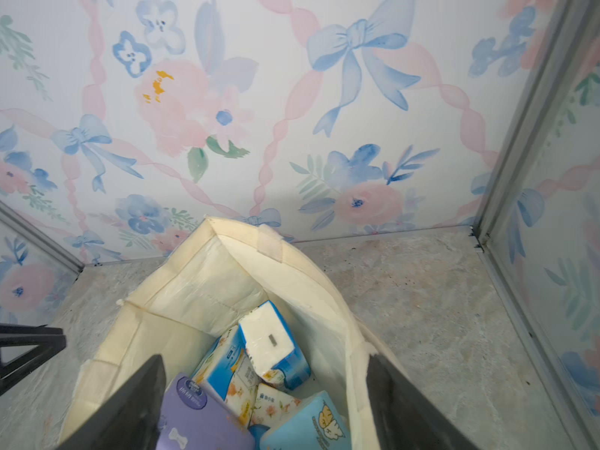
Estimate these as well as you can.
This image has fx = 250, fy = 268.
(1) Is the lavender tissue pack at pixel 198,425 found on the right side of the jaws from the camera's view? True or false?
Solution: False
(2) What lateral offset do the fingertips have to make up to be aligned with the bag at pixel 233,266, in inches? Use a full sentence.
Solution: Measured left/right from the fingertips, the bag at pixel 233,266 sits 2.5 in left.
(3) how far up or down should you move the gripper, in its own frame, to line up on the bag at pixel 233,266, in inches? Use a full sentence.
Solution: In gripper coordinates, the vertical correction needed to align with the bag at pixel 233,266 is 5.7 in down.
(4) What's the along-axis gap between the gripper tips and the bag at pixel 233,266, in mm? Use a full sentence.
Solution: Measured along the approach axis, the fingertips are short of the bag at pixel 233,266 by 269 mm.
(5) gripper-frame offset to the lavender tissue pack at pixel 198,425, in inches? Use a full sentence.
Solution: Using the gripper's own axes, the move from the fingertips to the lavender tissue pack at pixel 198,425 is 3.5 in left, 9.8 in down and 4.2 in forward.
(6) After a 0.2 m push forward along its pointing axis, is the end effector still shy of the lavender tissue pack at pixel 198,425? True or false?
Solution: False
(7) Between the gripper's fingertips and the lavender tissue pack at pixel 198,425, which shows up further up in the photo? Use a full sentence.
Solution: In the photo, the gripper's fingertips appear further up.
